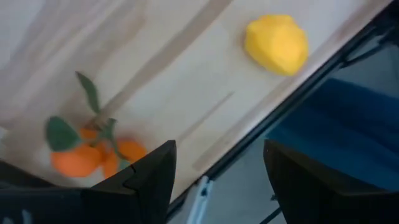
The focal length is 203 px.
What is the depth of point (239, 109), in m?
0.240
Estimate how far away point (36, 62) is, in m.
0.170
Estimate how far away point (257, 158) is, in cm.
28.1
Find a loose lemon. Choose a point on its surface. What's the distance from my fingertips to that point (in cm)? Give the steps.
Where the fingertips would meet: pixel (220, 149), depth ≈ 11.0 cm
Loose lemon: pixel (276, 43), depth ≈ 17.5 cm
Ahead = object depth − fingertip depth = 17.5 − 11.0 = 6.5 cm
Right of the fingertips ≈ 5.5 cm
Down from the fingertips ≈ -8.1 cm
Distance = √(ahead² + right² + down²) = √(6.5² + 5.5² + (-8.1)²) = 11.8 cm
